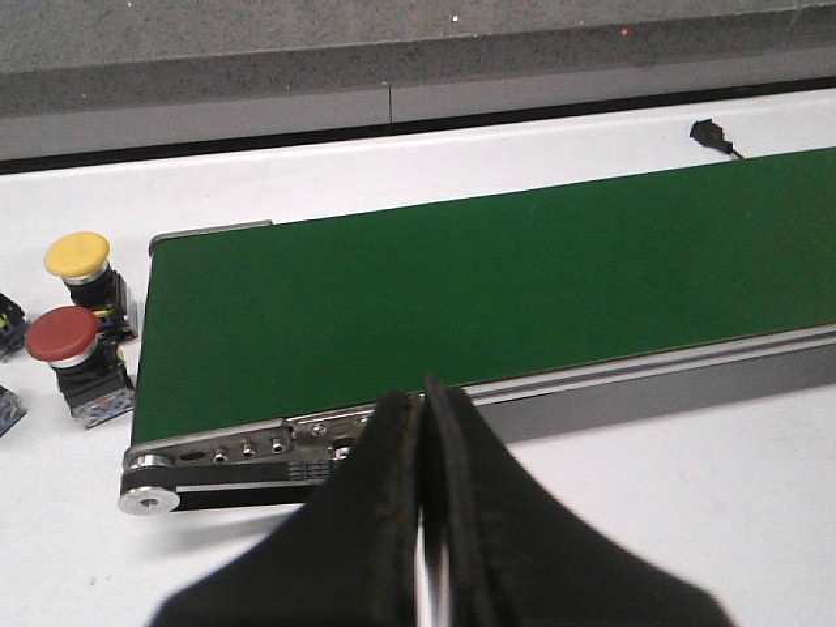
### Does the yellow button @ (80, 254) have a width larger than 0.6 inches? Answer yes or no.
Yes.

